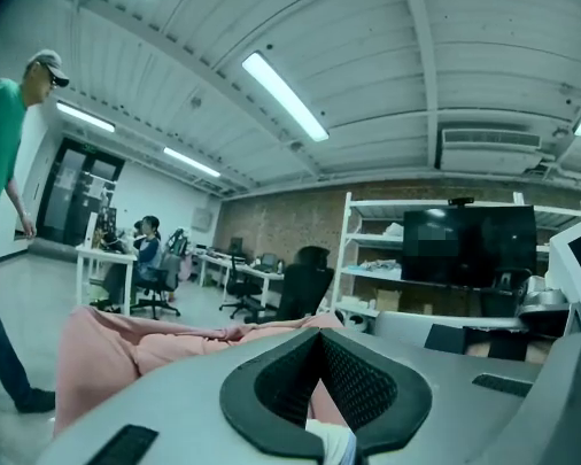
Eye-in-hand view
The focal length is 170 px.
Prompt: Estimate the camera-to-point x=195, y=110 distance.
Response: 2.26 m.

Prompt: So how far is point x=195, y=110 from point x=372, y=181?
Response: 3.01 m.

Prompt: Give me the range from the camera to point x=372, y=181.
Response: 2.65 m.

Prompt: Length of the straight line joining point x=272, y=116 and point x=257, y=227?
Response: 2.47 m.

